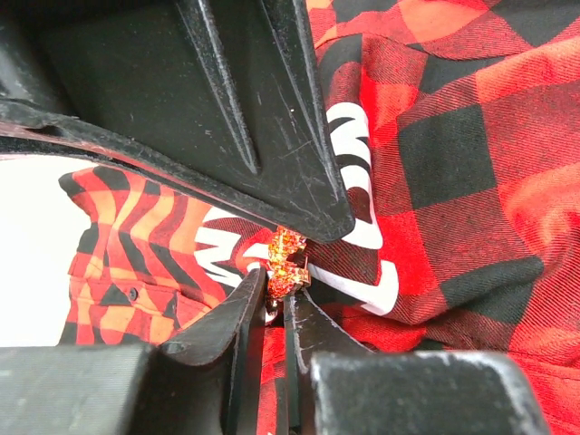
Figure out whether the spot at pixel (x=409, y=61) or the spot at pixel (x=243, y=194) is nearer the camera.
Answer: the spot at pixel (x=243, y=194)
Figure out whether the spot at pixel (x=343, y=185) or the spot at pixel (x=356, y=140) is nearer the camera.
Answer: the spot at pixel (x=343, y=185)
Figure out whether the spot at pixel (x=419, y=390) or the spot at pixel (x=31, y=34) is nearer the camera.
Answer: the spot at pixel (x=419, y=390)
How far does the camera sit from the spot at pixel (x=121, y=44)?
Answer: 0.081 m
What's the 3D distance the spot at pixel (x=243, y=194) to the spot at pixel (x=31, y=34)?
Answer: 0.055 m
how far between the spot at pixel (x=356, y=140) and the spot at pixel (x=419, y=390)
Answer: 0.136 m
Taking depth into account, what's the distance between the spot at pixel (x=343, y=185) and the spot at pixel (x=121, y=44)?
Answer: 0.069 m
